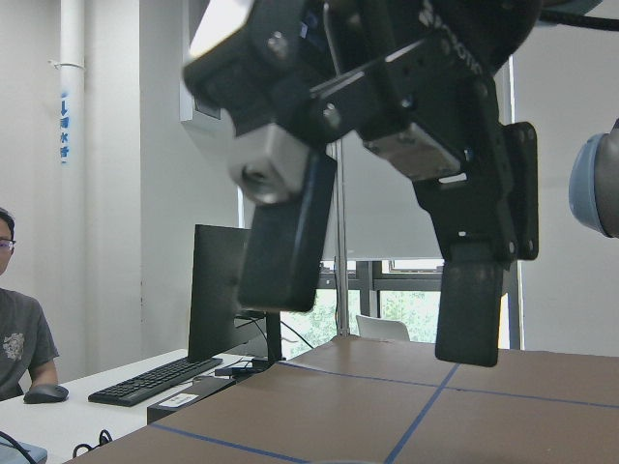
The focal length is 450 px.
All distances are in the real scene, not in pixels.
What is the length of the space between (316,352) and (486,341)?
1079mm

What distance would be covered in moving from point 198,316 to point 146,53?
6.351ft

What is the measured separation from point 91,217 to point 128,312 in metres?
0.573

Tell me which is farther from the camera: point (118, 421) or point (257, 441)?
point (118, 421)

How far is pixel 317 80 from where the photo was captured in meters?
0.120

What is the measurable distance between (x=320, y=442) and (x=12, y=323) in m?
1.378

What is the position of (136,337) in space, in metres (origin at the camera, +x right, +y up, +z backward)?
(-0.887, -0.535, -2.306)

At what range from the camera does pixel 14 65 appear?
2479 millimetres

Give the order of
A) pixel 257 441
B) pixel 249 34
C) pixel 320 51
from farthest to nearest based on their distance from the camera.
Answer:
pixel 257 441
pixel 320 51
pixel 249 34

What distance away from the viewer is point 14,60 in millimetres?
2479

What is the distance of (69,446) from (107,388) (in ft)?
1.154

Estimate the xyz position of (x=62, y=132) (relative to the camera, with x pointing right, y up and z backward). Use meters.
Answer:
(-1.315, 0.538, -2.385)

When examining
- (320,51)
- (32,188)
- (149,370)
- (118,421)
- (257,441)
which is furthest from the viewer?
(32,188)

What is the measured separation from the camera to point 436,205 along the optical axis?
0.183 m

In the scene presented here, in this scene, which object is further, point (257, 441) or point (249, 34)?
point (257, 441)

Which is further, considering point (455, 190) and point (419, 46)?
point (455, 190)

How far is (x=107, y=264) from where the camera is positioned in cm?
240.8

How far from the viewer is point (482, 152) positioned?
0.165m

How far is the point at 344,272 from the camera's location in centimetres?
143.4

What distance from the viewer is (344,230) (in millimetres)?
1445

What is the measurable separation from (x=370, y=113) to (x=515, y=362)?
1.140 m

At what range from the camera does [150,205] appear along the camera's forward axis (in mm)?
2401

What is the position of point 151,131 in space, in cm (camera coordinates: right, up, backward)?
(-85.9, 55.4, -243.9)
